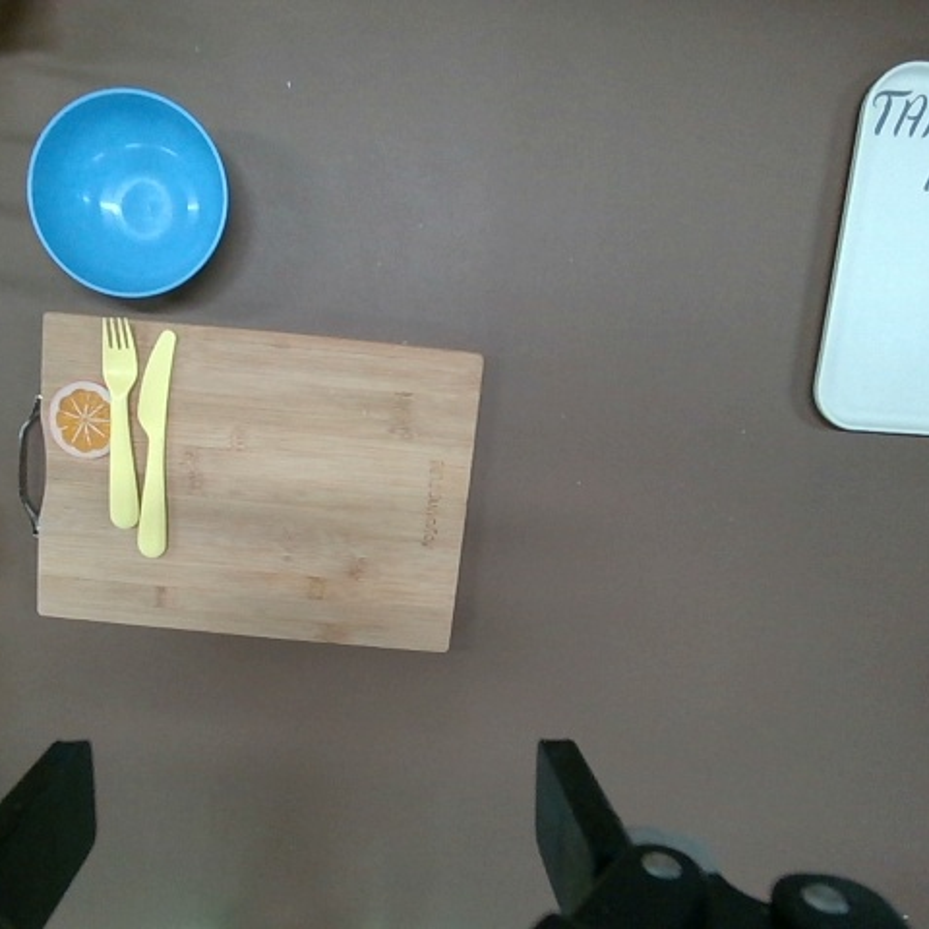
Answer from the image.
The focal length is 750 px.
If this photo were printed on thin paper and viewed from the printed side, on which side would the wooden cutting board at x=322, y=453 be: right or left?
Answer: Left.
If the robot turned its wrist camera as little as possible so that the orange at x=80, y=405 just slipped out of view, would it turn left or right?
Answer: Right.
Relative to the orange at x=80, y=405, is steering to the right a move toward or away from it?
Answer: Away from.
